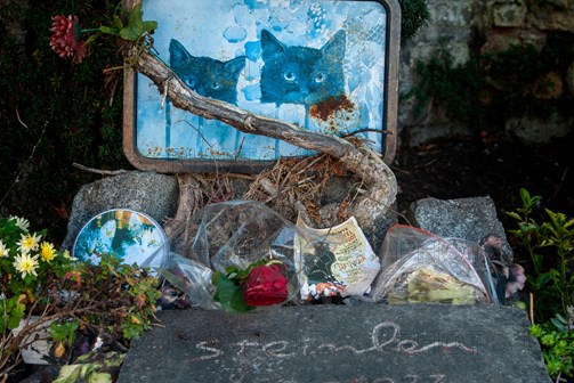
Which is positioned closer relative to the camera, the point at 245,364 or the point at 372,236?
the point at 245,364

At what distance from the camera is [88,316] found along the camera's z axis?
246 cm

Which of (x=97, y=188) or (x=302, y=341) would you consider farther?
(x=97, y=188)

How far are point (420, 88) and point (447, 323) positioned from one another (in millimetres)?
2408

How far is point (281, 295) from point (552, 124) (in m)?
2.91

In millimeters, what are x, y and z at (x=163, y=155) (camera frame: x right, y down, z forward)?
(-463, -135, 3186)

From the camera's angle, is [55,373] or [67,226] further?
[67,226]

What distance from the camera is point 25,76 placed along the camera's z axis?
3.45 m

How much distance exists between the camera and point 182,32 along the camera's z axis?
313 centimetres

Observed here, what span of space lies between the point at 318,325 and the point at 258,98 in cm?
102

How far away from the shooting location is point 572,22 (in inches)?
184

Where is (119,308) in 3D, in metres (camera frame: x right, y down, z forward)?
(-0.48, 0.34, 2.44)

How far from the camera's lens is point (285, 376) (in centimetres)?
231

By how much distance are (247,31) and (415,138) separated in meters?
1.91

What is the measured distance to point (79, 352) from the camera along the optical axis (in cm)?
251

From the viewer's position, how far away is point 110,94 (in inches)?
135

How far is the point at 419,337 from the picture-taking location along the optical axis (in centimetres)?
244

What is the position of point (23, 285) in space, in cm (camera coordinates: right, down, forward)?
(-78, 28, 250)

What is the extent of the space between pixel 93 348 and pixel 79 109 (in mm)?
1229

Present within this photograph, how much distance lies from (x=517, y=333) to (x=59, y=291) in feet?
4.42

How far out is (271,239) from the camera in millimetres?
2933
